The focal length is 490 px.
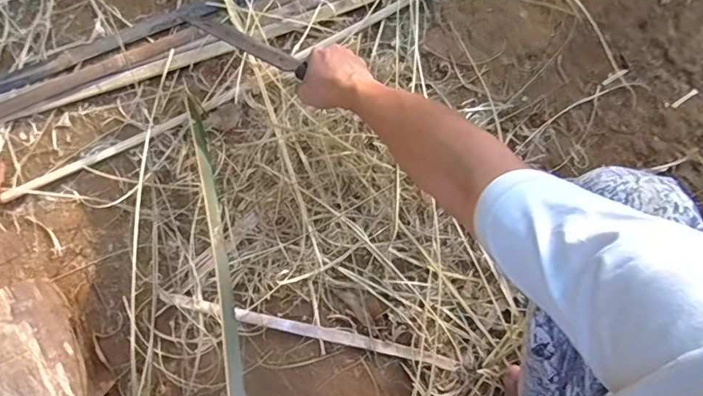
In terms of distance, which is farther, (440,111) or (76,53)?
(76,53)

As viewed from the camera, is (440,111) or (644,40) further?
(644,40)

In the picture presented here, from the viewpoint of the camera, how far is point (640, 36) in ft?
2.899

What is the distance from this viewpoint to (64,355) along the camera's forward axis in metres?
0.633

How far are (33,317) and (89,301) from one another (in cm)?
10.6

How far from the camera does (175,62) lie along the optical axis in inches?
32.77

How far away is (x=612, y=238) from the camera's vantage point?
0.877ft

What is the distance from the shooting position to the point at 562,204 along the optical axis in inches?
12.60

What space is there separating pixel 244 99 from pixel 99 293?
38.5cm

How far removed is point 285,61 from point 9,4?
571 mm

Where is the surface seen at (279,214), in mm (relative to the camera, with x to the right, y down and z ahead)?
(-115, 25, 768)

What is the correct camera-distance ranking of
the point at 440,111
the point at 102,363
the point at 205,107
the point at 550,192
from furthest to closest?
the point at 205,107, the point at 102,363, the point at 440,111, the point at 550,192

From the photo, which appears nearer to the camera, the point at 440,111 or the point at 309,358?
the point at 440,111

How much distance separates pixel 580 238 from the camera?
0.938ft

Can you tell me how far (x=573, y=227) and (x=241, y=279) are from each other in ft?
1.784

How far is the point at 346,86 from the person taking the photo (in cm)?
58.4

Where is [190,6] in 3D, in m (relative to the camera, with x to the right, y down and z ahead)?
(-0.289, -0.343, 0.864)

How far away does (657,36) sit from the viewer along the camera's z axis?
2.916 feet

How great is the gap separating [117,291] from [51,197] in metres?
0.190

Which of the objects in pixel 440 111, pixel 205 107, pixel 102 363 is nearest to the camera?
pixel 440 111

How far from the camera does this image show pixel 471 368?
723mm

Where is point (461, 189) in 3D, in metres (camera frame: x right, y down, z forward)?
(0.094, -0.007, 0.418)

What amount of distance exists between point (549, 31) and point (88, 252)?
869 mm
